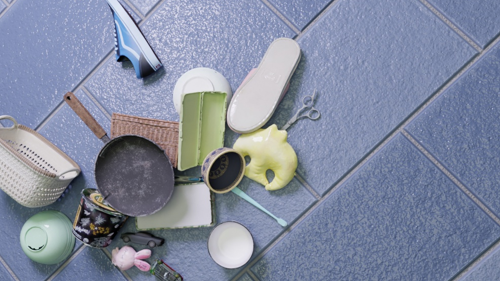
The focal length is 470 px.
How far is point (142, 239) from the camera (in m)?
1.18
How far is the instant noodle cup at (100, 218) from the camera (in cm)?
118.6
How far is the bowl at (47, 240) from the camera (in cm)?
123.9
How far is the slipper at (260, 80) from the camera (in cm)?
114.6
